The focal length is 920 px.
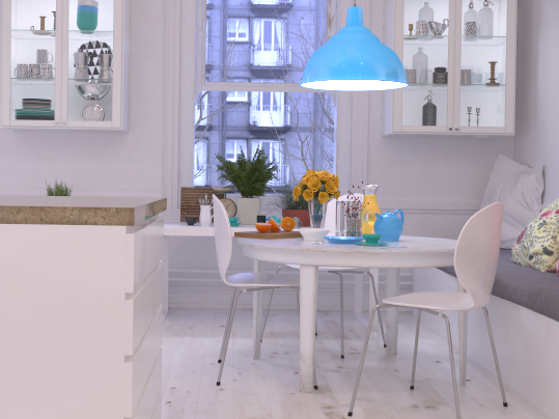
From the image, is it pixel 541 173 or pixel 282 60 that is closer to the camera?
pixel 541 173

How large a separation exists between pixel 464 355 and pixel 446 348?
93cm

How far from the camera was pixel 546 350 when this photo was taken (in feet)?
12.3

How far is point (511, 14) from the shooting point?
620cm

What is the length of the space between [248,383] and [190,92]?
292cm

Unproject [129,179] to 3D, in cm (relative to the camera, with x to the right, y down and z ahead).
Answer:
(-107, -21, 649)

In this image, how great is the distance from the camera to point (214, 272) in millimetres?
6480

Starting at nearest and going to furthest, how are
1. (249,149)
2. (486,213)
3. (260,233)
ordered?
(486,213) → (260,233) → (249,149)

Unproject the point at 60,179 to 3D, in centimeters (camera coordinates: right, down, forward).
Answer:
(-156, -21, 647)

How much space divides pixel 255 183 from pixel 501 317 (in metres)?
2.08

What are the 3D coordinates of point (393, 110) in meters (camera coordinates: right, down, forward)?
(0.76, -0.66, 6.18)

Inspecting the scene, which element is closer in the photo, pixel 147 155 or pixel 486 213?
pixel 486 213

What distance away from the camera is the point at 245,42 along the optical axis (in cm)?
665

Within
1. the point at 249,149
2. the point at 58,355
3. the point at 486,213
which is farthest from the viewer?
the point at 249,149

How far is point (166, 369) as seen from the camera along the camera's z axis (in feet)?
14.4

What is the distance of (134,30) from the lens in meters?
6.46

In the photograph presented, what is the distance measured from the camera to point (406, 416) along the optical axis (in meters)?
3.65

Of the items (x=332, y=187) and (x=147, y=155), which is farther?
(x=147, y=155)

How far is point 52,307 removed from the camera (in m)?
2.26

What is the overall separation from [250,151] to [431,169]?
11.7 ft

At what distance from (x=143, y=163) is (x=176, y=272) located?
81 cm

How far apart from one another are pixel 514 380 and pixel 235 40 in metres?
3.46

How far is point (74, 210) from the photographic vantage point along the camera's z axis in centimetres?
225
